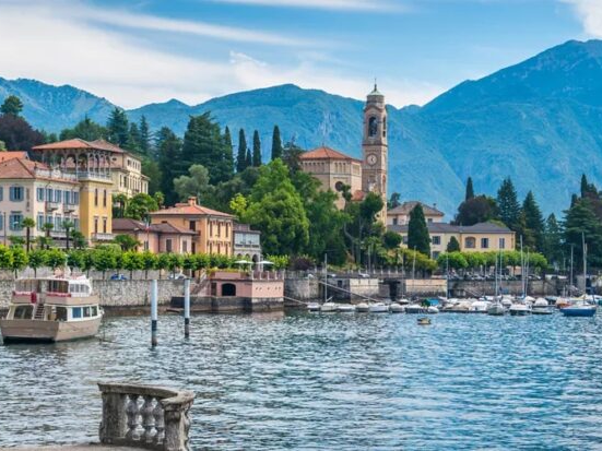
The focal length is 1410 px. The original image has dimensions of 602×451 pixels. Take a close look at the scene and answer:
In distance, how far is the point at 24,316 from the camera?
76846mm

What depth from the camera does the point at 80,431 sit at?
39738 millimetres

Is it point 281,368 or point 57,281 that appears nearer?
point 281,368

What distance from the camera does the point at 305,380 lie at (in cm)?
5834

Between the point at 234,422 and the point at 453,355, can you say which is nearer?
the point at 234,422

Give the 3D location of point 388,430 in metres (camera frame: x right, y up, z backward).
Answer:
(2.65, -6.22, -42.69)

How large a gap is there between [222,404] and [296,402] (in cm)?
289

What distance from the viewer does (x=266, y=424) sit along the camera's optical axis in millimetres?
43404

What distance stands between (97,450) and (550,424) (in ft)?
82.9

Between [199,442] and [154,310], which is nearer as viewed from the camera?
[199,442]

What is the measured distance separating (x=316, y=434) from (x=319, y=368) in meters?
23.1

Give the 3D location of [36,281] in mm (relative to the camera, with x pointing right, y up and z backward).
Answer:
(-14677, -3093, -78159)

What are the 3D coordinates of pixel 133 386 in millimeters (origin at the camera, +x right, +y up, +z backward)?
(-2758, -2649, -23229)

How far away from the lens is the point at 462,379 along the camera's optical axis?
2394 inches

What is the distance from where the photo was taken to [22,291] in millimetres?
78782

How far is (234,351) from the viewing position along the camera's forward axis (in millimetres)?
74056

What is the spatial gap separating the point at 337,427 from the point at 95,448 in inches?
826

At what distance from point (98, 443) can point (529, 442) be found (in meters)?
20.0

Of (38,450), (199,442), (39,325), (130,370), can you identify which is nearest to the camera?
(38,450)

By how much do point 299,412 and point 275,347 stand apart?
31282 millimetres

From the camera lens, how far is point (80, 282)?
7941 centimetres

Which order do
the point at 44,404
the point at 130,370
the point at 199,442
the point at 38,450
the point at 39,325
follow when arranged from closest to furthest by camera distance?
the point at 38,450 < the point at 199,442 < the point at 44,404 < the point at 130,370 < the point at 39,325

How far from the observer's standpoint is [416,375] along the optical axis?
62823mm
